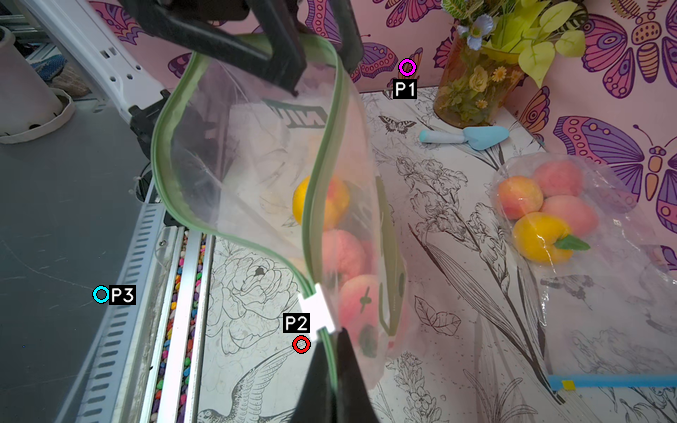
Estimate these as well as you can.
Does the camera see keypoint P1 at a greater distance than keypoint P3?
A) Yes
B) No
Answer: A) Yes
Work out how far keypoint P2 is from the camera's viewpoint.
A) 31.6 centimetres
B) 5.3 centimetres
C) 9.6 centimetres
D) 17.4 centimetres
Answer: A) 31.6 centimetres
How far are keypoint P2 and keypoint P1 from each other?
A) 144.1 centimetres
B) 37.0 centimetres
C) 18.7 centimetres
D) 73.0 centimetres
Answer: D) 73.0 centimetres
